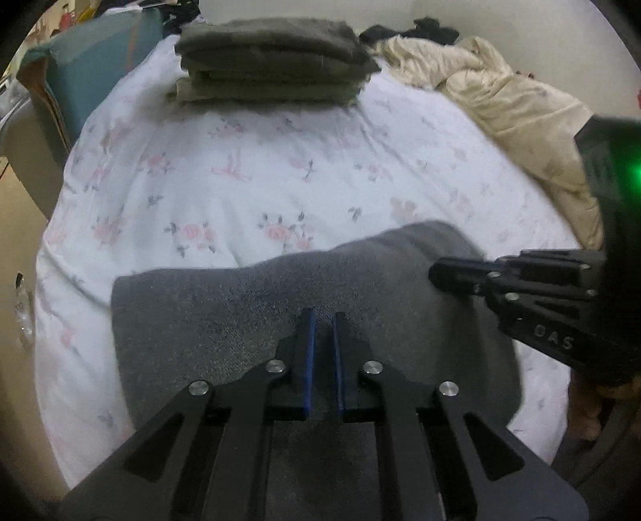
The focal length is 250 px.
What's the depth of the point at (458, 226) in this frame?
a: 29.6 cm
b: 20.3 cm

a

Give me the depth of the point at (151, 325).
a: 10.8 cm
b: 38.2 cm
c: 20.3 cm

a

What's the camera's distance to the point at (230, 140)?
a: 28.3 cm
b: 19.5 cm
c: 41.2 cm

a

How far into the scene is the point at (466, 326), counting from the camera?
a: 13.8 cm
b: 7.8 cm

a

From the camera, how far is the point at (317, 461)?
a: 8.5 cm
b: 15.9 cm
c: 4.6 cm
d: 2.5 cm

a

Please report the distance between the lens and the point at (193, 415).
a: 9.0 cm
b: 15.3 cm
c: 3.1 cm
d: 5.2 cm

d

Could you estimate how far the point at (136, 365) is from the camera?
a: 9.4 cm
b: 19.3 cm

a

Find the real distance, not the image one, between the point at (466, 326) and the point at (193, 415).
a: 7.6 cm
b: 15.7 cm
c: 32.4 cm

b

